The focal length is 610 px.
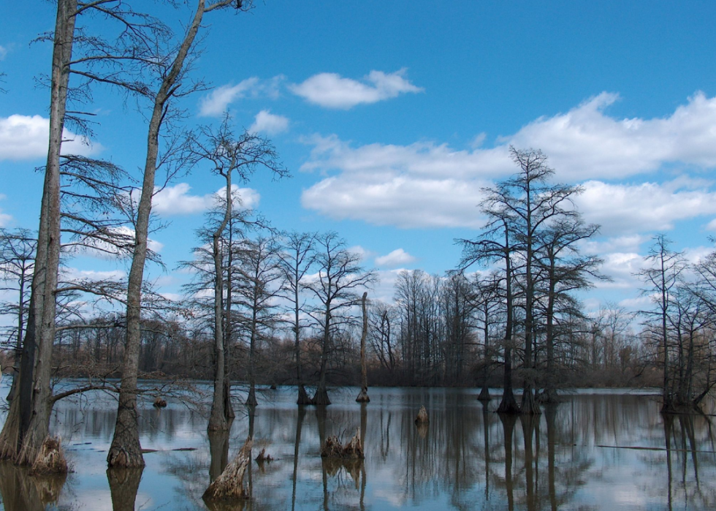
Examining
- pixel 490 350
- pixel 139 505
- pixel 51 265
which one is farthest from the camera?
pixel 490 350

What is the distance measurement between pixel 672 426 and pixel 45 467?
2169 cm

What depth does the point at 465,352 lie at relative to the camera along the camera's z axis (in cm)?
4259

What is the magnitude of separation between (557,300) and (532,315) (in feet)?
4.65

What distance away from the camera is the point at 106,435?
58.2 feet

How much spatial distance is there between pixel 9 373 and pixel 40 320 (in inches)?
357

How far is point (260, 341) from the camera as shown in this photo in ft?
90.9

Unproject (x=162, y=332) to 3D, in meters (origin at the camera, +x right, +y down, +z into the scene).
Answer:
(-3.71, 1.47, 11.62)

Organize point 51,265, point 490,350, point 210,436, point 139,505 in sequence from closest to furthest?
point 139,505, point 51,265, point 210,436, point 490,350

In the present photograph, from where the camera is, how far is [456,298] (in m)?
46.4

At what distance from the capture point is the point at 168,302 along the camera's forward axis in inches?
457

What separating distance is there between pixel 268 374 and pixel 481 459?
14.6 meters

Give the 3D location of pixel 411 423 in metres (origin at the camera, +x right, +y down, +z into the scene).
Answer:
(2.05, 6.41, 23.38)

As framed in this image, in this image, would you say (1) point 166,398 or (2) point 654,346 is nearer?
(1) point 166,398

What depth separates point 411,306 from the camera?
233ft

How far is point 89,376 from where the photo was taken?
11117mm

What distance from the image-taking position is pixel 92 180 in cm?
1198

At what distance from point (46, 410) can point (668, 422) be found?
23649mm

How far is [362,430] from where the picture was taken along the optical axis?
67.6 feet

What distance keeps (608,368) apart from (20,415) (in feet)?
203

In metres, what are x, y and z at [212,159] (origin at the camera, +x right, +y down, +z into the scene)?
(-4.76, -3.12, 19.98)

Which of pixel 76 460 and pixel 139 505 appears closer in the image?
pixel 139 505
